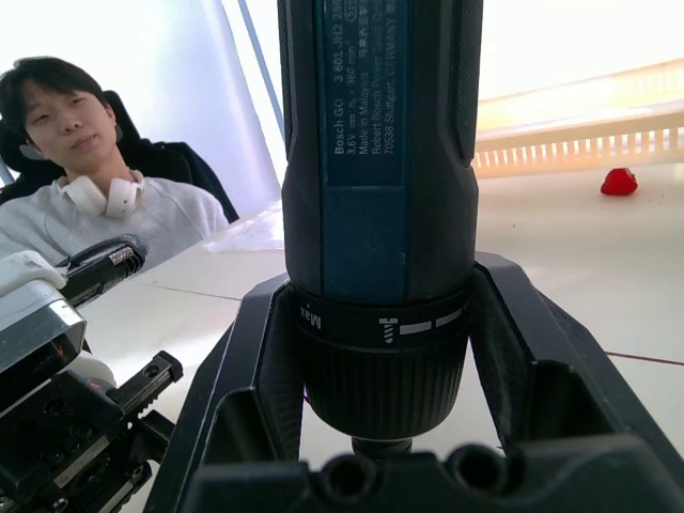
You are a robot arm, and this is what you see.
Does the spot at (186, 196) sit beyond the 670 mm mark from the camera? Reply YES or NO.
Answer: YES
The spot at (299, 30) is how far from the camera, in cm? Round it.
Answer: Approximately 7 cm.
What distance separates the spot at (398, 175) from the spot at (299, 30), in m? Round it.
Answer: Close to 0.03 m.
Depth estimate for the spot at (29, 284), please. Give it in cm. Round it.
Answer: I'd say 12 cm.
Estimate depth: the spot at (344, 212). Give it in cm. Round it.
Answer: Looks like 7 cm.
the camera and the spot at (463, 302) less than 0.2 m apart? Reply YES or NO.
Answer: YES
